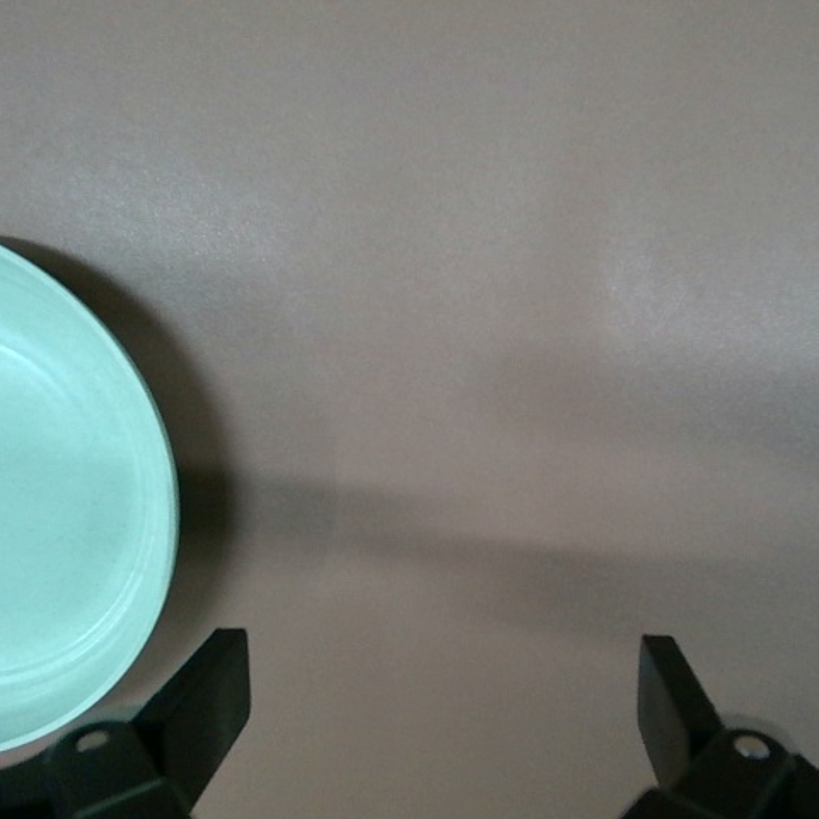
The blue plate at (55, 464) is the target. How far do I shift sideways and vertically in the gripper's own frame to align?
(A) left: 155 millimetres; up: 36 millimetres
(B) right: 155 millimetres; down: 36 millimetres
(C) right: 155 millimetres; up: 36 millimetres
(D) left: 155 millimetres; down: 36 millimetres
A

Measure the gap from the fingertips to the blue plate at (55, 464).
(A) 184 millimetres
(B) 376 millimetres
A

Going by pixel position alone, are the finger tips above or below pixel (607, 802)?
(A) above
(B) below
A

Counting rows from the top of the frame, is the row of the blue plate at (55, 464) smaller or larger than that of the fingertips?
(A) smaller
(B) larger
A

